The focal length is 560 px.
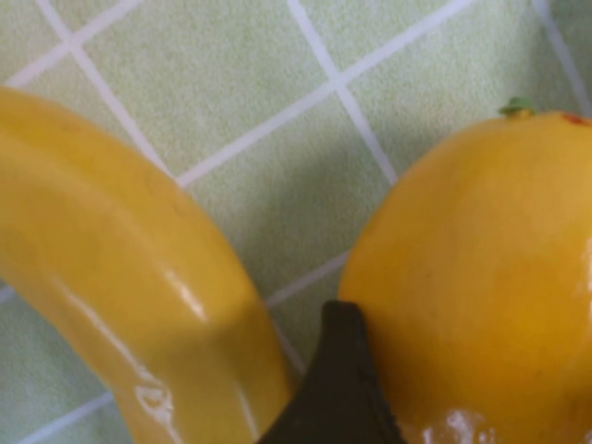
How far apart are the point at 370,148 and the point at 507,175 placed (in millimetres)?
48

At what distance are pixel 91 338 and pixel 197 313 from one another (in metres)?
0.021

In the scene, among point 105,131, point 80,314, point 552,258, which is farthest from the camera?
point 105,131

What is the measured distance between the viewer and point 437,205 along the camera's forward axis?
0.095 metres

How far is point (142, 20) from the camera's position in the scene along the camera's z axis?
0.410 feet

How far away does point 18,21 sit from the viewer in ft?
0.411

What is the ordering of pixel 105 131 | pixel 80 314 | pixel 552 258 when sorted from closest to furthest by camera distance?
pixel 552 258 → pixel 80 314 → pixel 105 131

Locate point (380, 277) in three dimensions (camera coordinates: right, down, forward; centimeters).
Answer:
(1.6, 0.9, 10.1)

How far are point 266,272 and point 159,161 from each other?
3.9 centimetres

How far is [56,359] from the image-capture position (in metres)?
0.151

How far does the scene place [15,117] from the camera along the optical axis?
0.107 metres

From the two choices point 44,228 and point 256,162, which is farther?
point 256,162

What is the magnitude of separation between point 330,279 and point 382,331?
45 mm

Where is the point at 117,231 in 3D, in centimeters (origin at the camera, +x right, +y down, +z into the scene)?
(-3.3, 0.0, 10.7)

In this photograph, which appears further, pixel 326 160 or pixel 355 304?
pixel 326 160

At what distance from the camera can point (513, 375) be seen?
0.088 metres

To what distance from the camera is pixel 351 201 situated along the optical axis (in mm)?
138

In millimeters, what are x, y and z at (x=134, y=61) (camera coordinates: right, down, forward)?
(-36, -38, 128)

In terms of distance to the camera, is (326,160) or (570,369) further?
(326,160)

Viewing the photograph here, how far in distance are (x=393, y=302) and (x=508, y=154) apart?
31 mm

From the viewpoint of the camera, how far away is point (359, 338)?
0.095 metres

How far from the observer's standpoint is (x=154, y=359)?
0.112 meters
